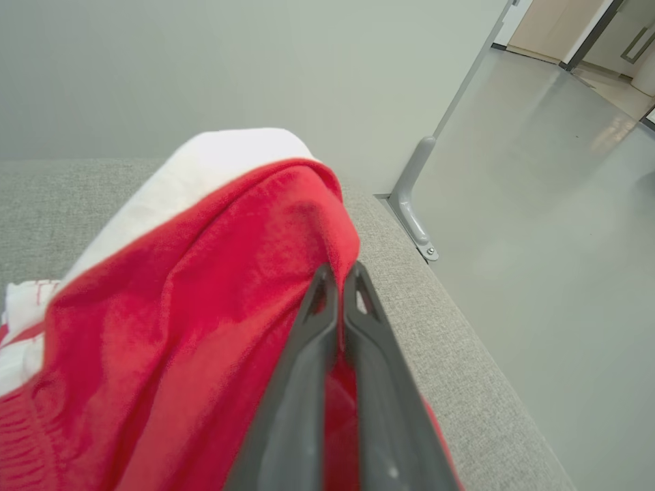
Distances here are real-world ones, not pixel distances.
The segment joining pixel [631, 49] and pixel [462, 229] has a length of 3964 mm.
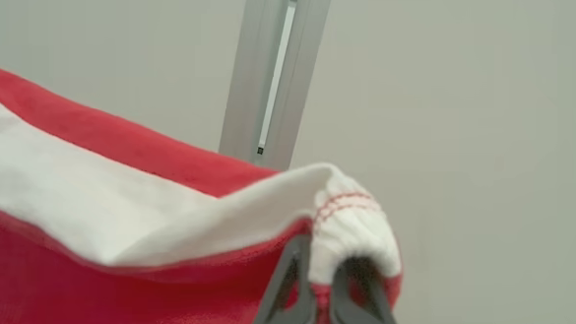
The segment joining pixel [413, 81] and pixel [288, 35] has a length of 126 mm.
